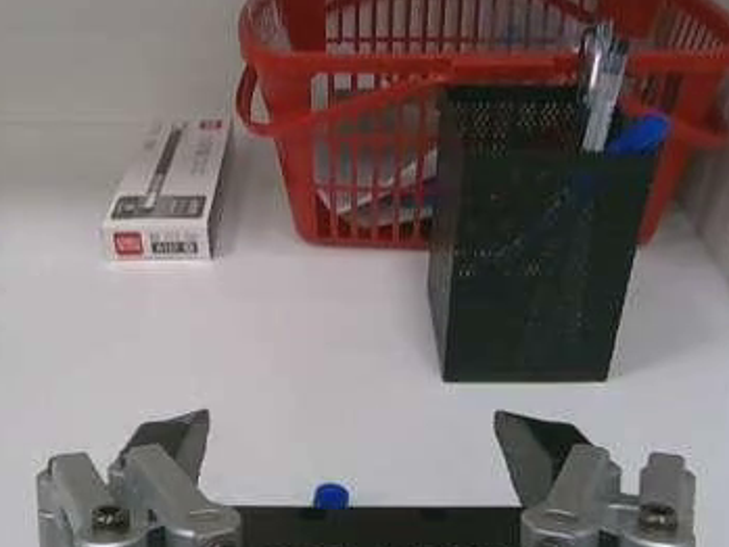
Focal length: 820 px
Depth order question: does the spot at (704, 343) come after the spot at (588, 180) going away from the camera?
yes

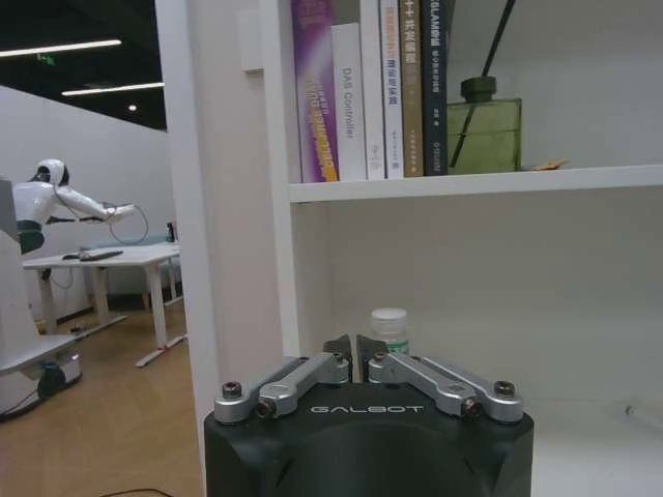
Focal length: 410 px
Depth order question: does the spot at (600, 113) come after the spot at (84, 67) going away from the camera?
no

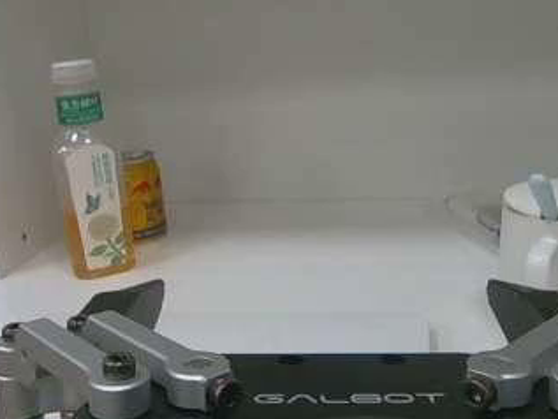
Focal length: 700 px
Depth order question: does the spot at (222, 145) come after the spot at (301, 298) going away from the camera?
yes

